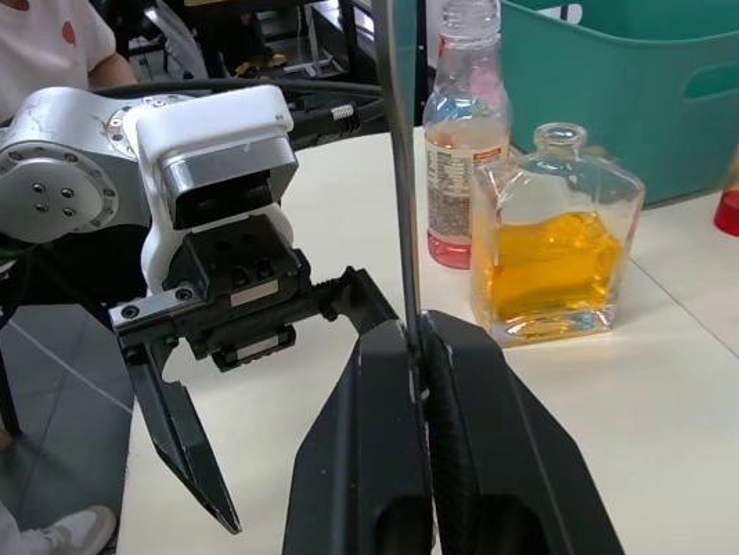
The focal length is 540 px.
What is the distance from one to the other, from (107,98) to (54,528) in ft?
3.444

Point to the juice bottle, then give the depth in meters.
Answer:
(461,133), 0.389 meters

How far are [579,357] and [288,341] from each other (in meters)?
0.219

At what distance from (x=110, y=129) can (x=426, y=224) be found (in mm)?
303

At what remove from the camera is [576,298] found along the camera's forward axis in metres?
0.360

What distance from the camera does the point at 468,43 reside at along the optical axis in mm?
369

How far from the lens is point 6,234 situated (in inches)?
10.10

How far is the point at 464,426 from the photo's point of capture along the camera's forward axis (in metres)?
0.065

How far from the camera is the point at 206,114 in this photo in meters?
0.165

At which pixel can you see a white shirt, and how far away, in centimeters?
(3, 50), 84.8 centimeters

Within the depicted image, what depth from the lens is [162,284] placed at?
0.219 meters

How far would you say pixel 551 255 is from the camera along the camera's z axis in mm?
342

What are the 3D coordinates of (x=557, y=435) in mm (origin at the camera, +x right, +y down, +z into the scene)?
(24, 20, 68)

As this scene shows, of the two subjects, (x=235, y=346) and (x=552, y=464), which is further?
(x=235, y=346)

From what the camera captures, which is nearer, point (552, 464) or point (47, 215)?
point (552, 464)

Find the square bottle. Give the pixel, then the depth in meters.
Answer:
(551, 238), 0.337 meters

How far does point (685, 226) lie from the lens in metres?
0.473

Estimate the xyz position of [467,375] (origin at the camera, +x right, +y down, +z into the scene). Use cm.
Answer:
(1.3, 1.3, 7.2)

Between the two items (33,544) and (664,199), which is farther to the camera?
(33,544)

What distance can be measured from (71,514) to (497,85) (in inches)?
46.06
